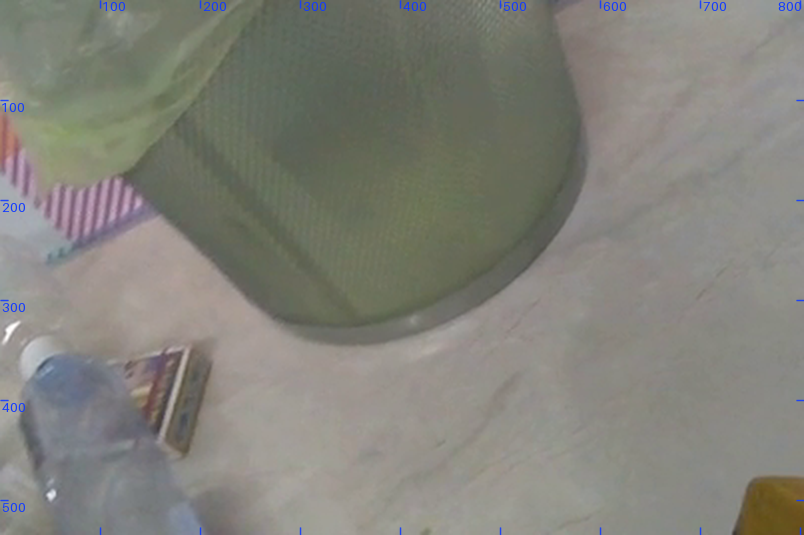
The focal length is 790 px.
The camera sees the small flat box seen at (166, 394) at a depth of 41 cm.
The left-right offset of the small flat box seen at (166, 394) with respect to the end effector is 9 cm to the left.
